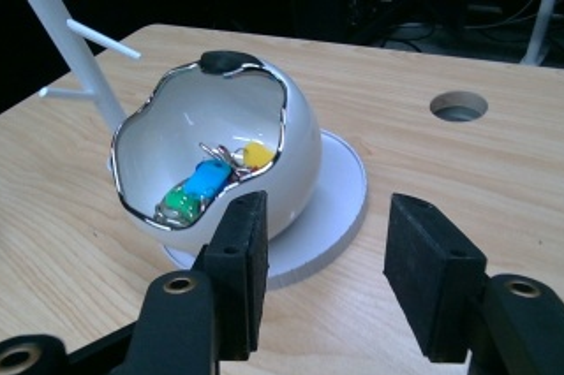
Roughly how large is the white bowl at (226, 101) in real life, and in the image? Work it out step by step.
Physical span ~ 12.1 cm
Edges: (151, 235), (290, 78)
Apparent span = sqrt((290 - 151)**2 + (235 - 78)**2) = 210 px
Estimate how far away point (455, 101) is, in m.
0.371
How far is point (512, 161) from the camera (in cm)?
29.3
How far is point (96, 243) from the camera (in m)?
0.316
